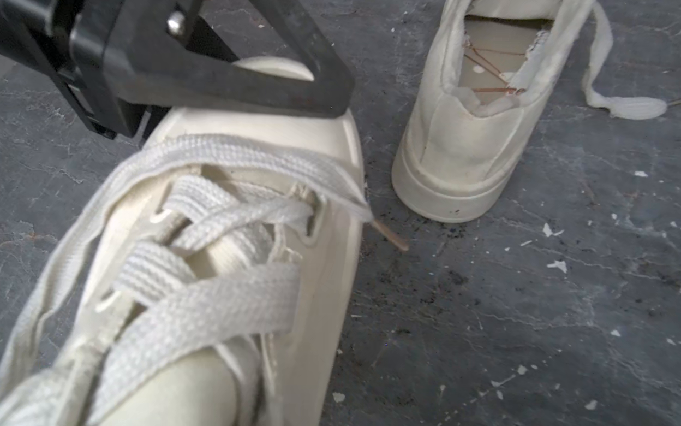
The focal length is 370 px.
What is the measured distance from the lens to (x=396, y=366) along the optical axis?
0.249 meters

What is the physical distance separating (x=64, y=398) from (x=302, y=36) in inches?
4.51

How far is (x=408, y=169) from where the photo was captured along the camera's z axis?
27.3 cm

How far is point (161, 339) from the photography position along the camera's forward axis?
62 mm

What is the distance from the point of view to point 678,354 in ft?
0.841

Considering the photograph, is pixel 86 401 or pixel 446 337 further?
pixel 446 337

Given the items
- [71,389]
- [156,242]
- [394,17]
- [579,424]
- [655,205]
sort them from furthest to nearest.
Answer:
[394,17] → [655,205] → [579,424] → [156,242] → [71,389]

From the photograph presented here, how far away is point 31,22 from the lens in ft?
0.286

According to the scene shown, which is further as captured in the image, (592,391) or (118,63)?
(592,391)

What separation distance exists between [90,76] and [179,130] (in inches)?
1.21

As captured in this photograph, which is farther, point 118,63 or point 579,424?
point 579,424

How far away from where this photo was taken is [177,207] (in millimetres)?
96

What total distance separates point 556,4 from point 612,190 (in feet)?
0.409

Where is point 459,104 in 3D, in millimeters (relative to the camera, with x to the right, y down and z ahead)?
(63, -55, 229)

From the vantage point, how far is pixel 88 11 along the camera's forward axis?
88 mm

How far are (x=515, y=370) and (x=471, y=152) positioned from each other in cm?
12.9

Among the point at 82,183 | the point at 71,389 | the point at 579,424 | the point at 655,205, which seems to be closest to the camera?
the point at 71,389

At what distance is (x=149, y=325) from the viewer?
6.3cm

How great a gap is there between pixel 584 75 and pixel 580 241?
0.443 feet

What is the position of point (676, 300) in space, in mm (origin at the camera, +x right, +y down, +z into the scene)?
(200, 52, 270)

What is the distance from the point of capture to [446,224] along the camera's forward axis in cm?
29.4

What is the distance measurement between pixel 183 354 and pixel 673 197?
0.346 metres

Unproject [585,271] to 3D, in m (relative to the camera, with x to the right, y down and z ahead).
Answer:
(0.156, 0.038, 0.279)
